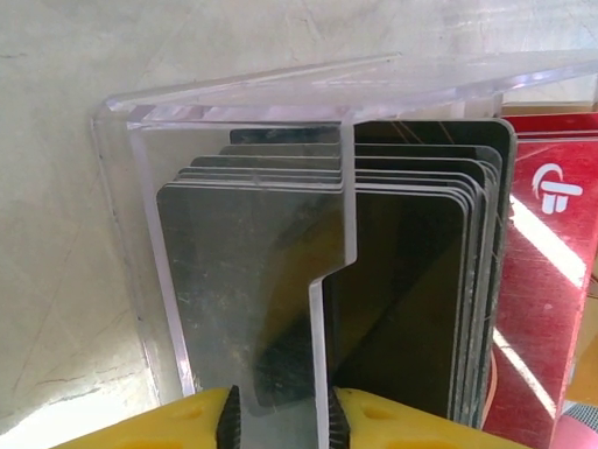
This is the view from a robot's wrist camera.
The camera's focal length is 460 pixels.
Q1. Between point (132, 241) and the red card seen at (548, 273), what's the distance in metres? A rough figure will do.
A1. It comes to 0.09 metres.

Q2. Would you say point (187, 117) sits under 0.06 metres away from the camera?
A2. no

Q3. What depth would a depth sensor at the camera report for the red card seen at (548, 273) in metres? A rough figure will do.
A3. Roughly 0.10 metres.

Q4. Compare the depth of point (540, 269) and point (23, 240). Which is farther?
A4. It's point (540, 269).

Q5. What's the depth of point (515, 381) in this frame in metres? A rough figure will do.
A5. The depth is 0.11 metres.

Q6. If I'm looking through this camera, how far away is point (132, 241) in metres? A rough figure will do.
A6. Point (132, 241) sits about 0.09 metres away.

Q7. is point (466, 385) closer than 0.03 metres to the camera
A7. no

